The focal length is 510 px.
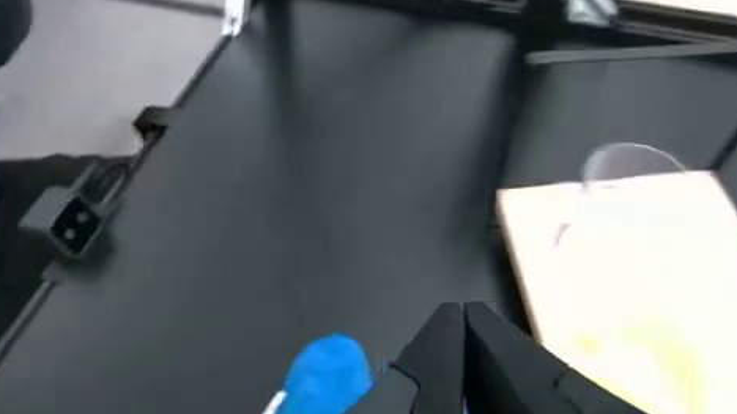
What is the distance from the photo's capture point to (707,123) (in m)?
0.523

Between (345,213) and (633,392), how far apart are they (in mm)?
274

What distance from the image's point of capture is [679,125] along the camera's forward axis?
1.717 feet

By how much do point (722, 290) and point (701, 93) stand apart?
29.3cm

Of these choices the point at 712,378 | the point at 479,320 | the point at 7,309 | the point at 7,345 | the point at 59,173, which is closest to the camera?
the point at 479,320

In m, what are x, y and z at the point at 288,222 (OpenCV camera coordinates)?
(-0.070, 0.015, 0.467)

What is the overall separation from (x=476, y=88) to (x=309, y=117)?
185 millimetres

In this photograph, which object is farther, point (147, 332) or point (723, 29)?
point (723, 29)

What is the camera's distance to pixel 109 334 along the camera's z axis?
1.341ft

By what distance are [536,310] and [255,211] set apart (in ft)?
0.858

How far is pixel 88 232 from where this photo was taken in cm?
45.2

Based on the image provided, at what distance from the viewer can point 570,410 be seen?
0.058 meters

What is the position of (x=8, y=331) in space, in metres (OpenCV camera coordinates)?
(-0.278, 0.097, 0.413)

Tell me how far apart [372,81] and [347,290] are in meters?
0.261

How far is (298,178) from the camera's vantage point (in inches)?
19.55

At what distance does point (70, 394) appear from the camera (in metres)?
0.382

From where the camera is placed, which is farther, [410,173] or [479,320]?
[410,173]

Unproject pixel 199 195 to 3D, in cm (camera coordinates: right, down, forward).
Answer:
(-15.5, -0.9, 48.7)

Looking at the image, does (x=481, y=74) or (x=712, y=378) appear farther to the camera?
(x=481, y=74)

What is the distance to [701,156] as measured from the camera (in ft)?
1.625

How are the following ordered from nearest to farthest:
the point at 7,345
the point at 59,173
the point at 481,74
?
the point at 7,345, the point at 481,74, the point at 59,173

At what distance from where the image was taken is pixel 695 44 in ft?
1.928

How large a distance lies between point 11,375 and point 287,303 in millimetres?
206
